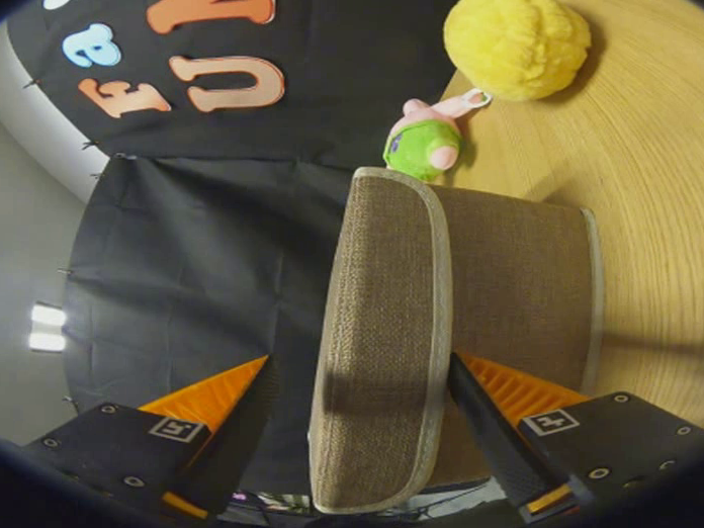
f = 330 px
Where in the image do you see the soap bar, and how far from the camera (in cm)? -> no soap bar in view
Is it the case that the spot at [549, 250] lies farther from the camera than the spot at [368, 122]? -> no
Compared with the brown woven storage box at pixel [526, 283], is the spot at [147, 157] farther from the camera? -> yes
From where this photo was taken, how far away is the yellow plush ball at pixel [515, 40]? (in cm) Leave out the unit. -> 16.2
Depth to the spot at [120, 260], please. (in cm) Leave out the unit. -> 91.0
